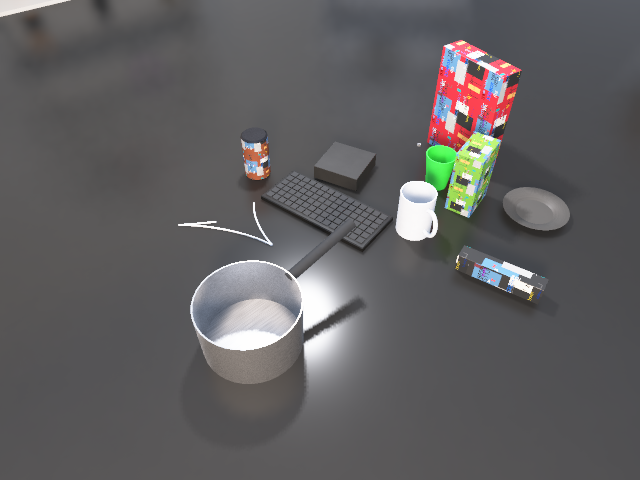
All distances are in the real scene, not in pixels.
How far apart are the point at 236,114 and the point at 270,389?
0.918 meters

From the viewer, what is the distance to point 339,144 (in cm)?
140.2

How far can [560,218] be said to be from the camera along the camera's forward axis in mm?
1236

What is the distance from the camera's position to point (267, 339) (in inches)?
39.84

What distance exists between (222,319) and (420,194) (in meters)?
0.522

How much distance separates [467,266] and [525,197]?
310mm

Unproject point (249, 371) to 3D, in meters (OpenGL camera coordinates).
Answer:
(-0.123, -0.229, -0.917)

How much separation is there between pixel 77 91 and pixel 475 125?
1.229 meters

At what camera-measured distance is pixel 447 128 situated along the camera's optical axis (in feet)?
4.532

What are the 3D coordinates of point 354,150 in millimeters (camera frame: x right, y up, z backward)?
(91, 235, -1383)

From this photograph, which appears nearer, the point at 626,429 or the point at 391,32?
the point at 626,429

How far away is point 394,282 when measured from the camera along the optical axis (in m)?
1.116

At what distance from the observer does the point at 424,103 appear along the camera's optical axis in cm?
161.6

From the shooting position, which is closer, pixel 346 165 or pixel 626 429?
pixel 626 429

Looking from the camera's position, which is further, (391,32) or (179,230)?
(391,32)

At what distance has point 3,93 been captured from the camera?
166.7 cm

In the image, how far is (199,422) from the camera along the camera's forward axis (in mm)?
900
